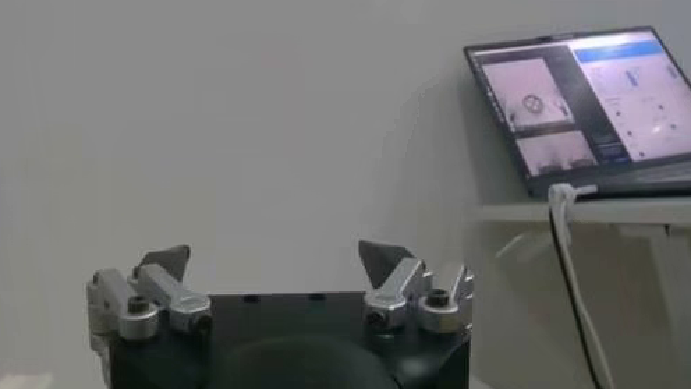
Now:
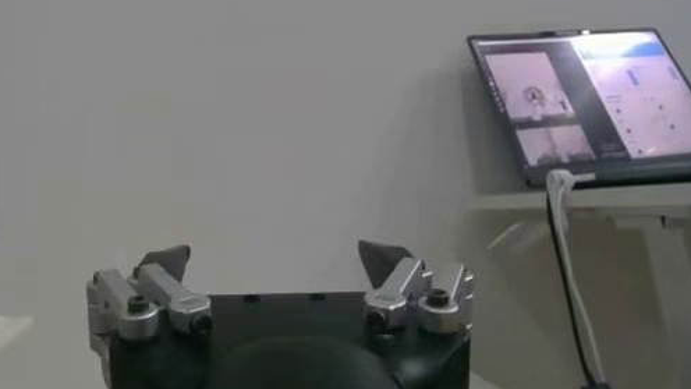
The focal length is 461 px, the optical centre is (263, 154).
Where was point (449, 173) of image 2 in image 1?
[452, 183]
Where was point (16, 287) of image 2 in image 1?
[30, 321]
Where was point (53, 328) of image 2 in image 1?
[69, 358]
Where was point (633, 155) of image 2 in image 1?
[635, 158]
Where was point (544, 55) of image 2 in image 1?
[541, 61]
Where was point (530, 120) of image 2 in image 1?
[529, 129]
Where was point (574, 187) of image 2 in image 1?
[576, 200]
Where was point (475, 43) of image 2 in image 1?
[472, 54]
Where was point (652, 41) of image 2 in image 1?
[650, 40]
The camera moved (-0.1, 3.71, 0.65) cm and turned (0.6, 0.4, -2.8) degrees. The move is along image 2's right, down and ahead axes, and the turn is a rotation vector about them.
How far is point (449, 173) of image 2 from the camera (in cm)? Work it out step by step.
Same point in image 1: (452, 183)
Lens distortion: small
With the camera's turn undone = (452, 183) rotated by (-0.6, -0.4, 2.8) degrees = (447, 197)
Shift in y = 197 − 173 = 24 px
Pixels from centre = 197 − 154 = 43 px
Depth = (focal length × move down − pixels from centre × move ahead) ÷ shift = (461 × 3.71 − 43 × 0.65) ÷ 24 = (1710.31 − 27.95) ÷ 24 = 1682.36 ÷ 24 = 70.1 cm
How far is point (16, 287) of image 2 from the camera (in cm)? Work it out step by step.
Same point in image 1: (30, 321)
Lens distortion: small
With the camera's turn undone = (30, 321) rotated by (-0.6, -0.4, 2.8) degrees = (17, 315)
Shift in y = 315 − 287 = 28 px
Pixels from centre = 315 − 154 = 161 px
Depth = (focal length × move down − pixels from centre × move ahead) ÷ shift = (461 × 3.71 − 161 × 0.65) ÷ 28 = (1710.31 − 104.65) ÷ 28 = 1605.66 ÷ 28 = 57.3 cm
